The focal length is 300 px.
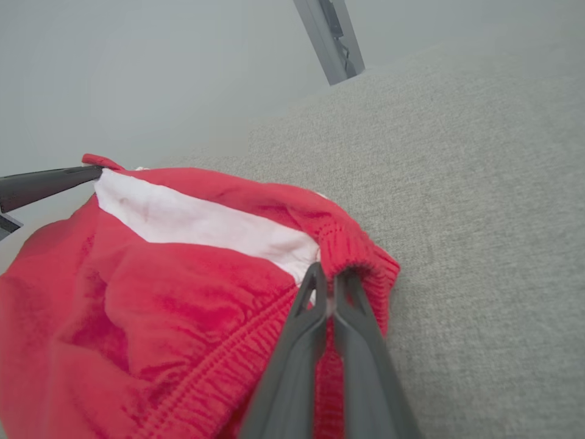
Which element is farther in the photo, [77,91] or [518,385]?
[77,91]

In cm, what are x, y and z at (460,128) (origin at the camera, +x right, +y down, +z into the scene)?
(9.0, -4.9, 15.7)

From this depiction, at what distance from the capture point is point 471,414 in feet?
0.243

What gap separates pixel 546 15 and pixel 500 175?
0.186 meters

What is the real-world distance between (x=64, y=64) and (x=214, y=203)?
0.628 meters

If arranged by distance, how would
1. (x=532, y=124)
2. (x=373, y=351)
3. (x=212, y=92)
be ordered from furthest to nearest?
(x=212, y=92) → (x=532, y=124) → (x=373, y=351)

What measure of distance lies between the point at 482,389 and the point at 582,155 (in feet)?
0.344

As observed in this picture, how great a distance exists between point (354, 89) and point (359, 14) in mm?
326

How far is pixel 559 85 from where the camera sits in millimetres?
146

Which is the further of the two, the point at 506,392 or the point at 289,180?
the point at 289,180

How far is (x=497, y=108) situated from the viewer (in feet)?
0.505

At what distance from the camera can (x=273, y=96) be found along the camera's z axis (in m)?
0.598

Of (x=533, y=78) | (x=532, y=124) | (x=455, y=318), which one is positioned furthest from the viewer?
(x=533, y=78)

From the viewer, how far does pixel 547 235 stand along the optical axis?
0.315ft

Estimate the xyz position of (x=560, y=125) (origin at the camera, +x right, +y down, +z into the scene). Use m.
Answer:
(0.123, -0.044, 0.127)

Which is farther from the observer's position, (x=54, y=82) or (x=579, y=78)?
(x=54, y=82)

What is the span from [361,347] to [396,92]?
204mm

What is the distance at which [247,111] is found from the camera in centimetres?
62.1

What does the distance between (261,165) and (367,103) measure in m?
0.091

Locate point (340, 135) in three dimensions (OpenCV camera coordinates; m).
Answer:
(0.033, -0.057, 0.209)

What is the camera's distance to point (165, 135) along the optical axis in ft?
2.240

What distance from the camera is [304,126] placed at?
0.805ft

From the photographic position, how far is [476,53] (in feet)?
0.689
